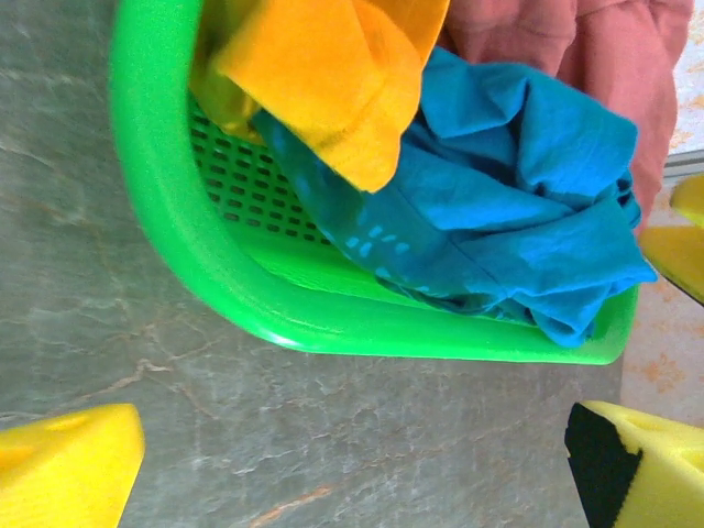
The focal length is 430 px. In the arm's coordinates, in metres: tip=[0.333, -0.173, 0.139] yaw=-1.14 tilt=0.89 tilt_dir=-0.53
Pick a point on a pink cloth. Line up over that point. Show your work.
Pink cloth: at (612, 48)
Where the gripper would land: (145, 353)
Gap right in the picture ~ 0.218 m
Gap up in the picture ~ 0.159 m
Picture right, in the arm's axes = (cos(yaw), sin(yaw)) = (cos(-1.14), sin(-1.14)) = (0.418, -0.909)
Picture up, in the arm's axes = (-sin(yaw), cos(yaw)) = (0.909, 0.418)
Move = gap right * picture right + gap up * picture up = 0.218 * (0.418, -0.909) + 0.159 * (0.909, 0.418) = (0.236, -0.132) m
New position = tip + move = (0.333, -0.173) + (0.236, -0.132) = (0.569, -0.305) m
Length of the move = sqrt(0.236**2 + (-0.132)**2) = 0.270 m
Already lined up (within 0.02 m)? 0.270 >= 0.02, so no
